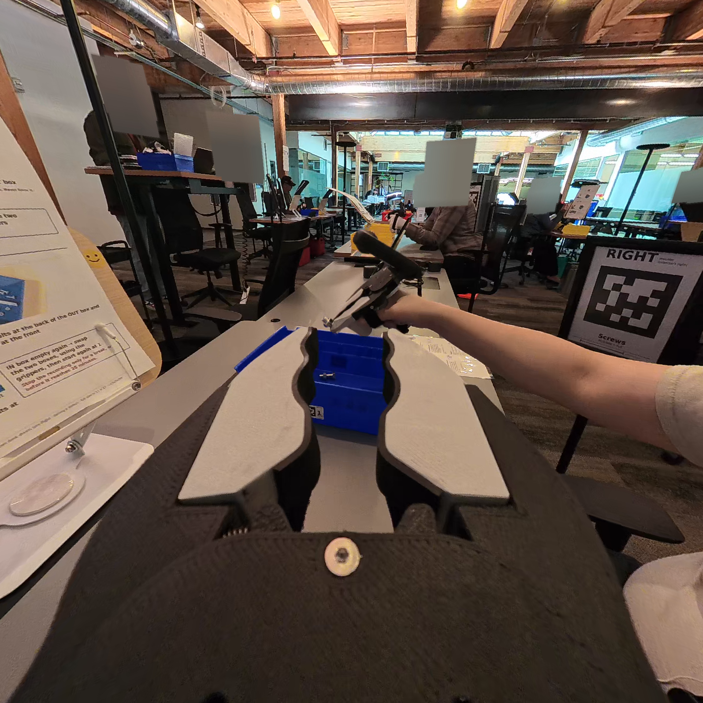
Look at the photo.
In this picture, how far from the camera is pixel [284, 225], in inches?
Around 46 inches
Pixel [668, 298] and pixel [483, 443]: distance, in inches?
Around 36 inches
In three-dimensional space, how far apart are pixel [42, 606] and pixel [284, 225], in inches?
Around 45 inches
